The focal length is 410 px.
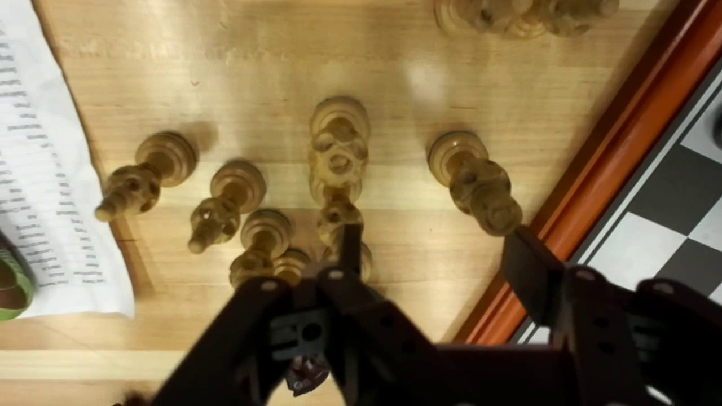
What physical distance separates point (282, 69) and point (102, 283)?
0.542 ft

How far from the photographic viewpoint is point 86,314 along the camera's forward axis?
25.7 cm

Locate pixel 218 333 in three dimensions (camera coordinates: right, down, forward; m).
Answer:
(-0.033, 0.030, 0.095)

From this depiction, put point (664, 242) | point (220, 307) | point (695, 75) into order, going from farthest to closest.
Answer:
1. point (220, 307)
2. point (664, 242)
3. point (695, 75)

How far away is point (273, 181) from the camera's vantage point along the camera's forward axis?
0.224 meters

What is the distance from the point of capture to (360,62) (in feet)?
0.656

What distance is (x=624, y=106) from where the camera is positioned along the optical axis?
20.0 centimetres

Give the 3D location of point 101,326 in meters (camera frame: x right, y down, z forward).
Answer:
(-0.164, 0.077, 0.261)

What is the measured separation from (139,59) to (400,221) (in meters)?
0.155

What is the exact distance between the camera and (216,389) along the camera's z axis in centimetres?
7.9

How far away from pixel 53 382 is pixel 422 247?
0.263m

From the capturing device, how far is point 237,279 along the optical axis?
187mm

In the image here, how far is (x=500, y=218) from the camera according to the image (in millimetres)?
162

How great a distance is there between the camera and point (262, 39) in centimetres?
19.5

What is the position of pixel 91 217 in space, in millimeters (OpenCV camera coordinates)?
(-148, 8, 228)

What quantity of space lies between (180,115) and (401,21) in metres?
0.119

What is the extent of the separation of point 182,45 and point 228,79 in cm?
2.5

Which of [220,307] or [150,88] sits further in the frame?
[220,307]

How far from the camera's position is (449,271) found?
0.249m

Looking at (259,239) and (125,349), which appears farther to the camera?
(125,349)

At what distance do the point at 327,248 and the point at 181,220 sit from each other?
0.273 feet

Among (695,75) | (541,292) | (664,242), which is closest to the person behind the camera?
(541,292)
